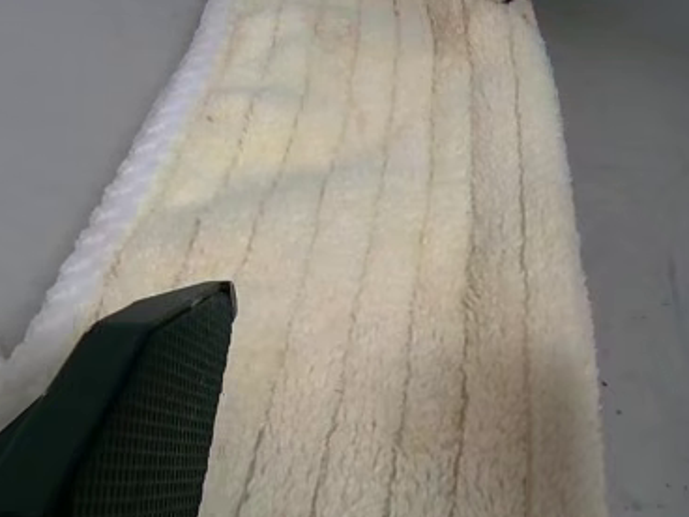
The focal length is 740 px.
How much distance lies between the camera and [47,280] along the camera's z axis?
0.178 meters

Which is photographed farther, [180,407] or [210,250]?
[210,250]

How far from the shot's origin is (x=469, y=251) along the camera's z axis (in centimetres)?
18.2

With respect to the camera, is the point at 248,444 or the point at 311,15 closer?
the point at 248,444

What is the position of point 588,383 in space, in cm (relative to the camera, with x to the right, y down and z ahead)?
(5.4, 2.8, 16.0)

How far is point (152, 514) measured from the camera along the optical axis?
0.074 metres

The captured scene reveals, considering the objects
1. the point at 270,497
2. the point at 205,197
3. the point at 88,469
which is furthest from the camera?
the point at 205,197

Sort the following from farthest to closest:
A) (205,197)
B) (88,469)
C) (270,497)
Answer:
(205,197)
(270,497)
(88,469)

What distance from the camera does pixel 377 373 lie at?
0.508ft

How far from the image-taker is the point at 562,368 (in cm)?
16.1

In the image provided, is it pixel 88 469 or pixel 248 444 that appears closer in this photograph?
pixel 88 469

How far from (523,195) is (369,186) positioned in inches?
1.63

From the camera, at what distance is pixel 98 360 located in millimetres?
74

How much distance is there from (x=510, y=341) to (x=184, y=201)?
0.086 meters

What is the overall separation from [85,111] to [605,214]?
0.157 m

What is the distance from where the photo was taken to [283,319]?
0.533ft

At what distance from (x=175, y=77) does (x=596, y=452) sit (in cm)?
15.8

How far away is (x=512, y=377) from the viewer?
15.7 cm

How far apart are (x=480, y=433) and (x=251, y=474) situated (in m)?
0.045

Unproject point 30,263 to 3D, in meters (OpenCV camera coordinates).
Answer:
(-0.074, 0.001, 0.181)

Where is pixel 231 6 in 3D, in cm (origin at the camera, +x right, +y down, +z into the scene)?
(-3.8, -8.5, 25.1)

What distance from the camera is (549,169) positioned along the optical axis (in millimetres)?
205

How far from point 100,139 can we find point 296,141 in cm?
5.5
